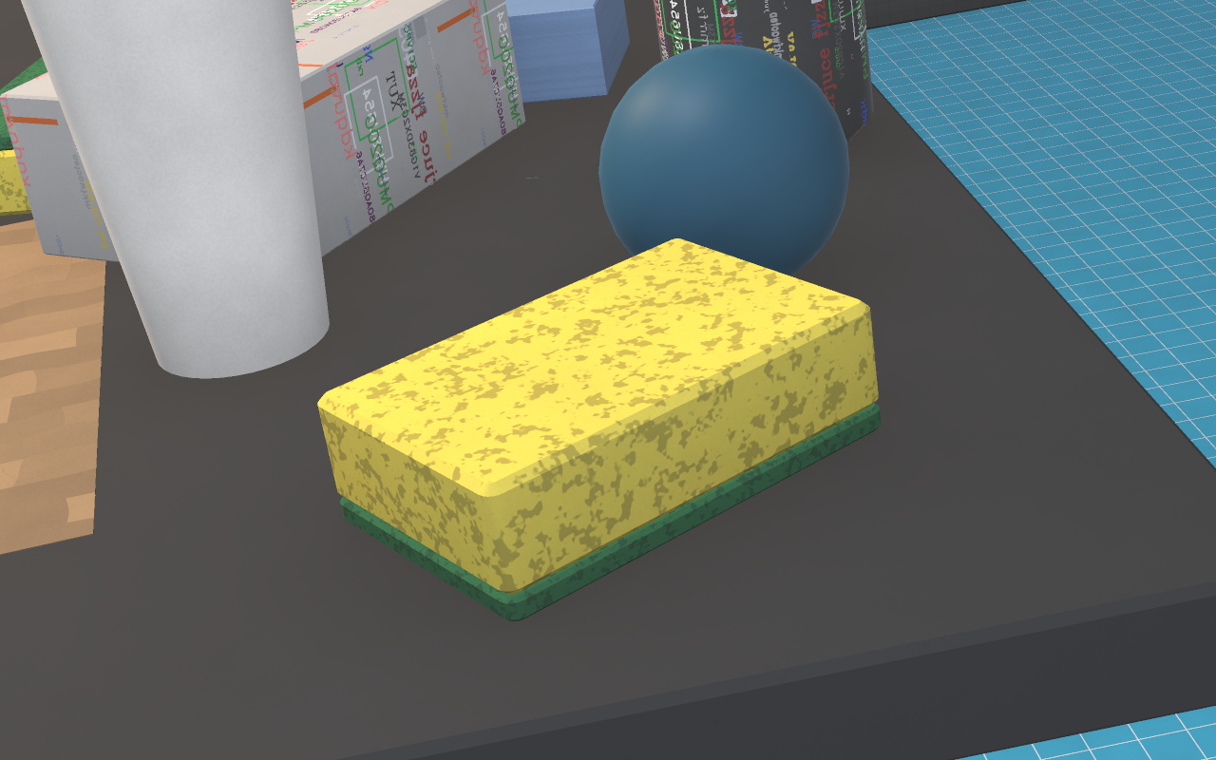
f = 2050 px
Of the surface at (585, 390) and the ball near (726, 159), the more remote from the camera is the ball near (726, 159).
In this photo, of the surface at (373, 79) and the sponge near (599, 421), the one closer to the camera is the sponge near (599, 421).
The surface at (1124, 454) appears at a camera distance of 45.0cm.
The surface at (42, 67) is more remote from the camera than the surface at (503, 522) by 34.2cm.
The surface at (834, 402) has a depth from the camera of 46.4cm.
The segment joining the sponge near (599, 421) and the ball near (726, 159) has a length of 11.1cm.
